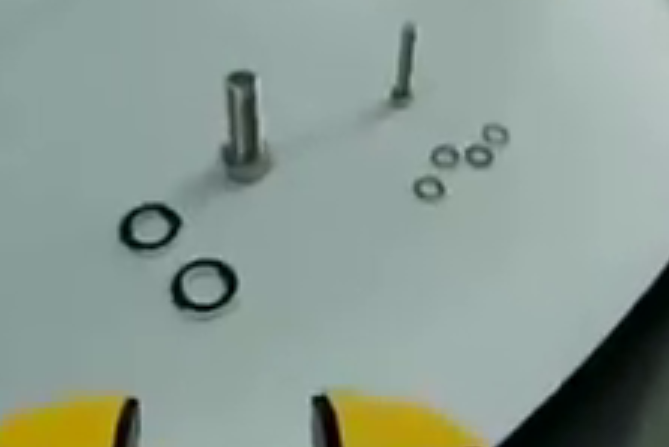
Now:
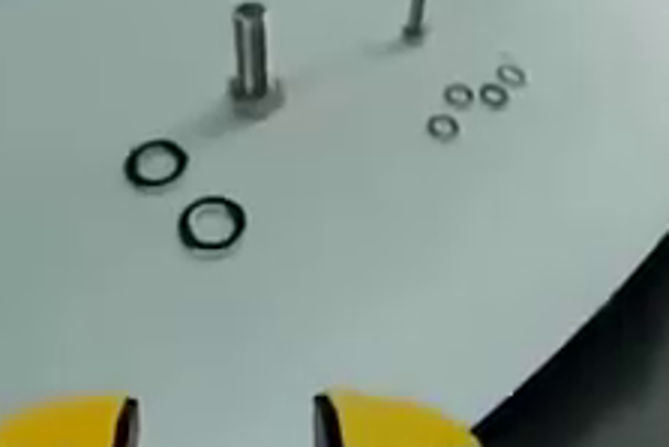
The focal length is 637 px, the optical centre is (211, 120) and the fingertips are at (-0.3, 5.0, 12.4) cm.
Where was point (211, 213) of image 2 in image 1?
[204, 275]
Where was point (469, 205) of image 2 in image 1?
[454, 264]
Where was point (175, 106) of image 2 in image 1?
[168, 171]
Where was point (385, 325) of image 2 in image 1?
[376, 380]
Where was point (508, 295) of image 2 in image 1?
[495, 349]
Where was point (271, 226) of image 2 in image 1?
[263, 286]
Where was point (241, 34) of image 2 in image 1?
[233, 101]
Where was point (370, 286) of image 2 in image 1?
[360, 343]
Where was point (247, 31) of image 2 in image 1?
[239, 98]
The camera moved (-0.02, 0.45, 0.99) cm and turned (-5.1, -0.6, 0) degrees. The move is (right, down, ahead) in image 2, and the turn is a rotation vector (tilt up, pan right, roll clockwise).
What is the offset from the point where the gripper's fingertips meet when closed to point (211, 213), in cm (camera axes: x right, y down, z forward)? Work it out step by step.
In image 1: (204, 275)
Lens distortion: small
With the camera's turn undone = (204, 275) rotated by (5.1, 0.6, 0) degrees = (211, 216)
Parallax in y = 216 - 213 = 3 px, too small to triangulate
Depth: about 32.8 cm
Right of the camera = (x - centre x) * depth / focal length = (211 - 211) * 32.8 / 637 = 0.0 cm
Down from the camera = (y - centre y) * depth / focal length = (213 - 120) * 32.8 / 637 = 4.8 cm
Offset = (right, down, depth) - fingertips = (0.0, 4.8, 32.8) - (-0.3, 5.0, 12.4) = (0.3, -0.2, 20.4) cm
Would closing now pinch that exact spot? no
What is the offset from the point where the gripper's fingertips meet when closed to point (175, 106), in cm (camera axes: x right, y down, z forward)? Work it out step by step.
In image 1: (168, 171)
Lens distortion: small
With the camera's turn undone = (168, 171) rotated by (5.1, 0.6, 0) degrees = (175, 114)
Parallax in y = 114 - 106 = 8 px, too small to triangulate
Depth: about 38.2 cm
Right of the camera = (x - centre x) * depth / focal length = (175 - 211) * 38.2 / 637 = -2.2 cm
Down from the camera = (y - centre y) * depth / focal length = (106 - 120) * 38.2 / 637 = -0.8 cm
Offset = (right, down, depth) - fingertips = (-2.2, -0.8, 38.2) - (-0.3, 5.0, 12.4) = (-1.9, -5.8, 25.8) cm
Would closing now pinch that exact spot? no
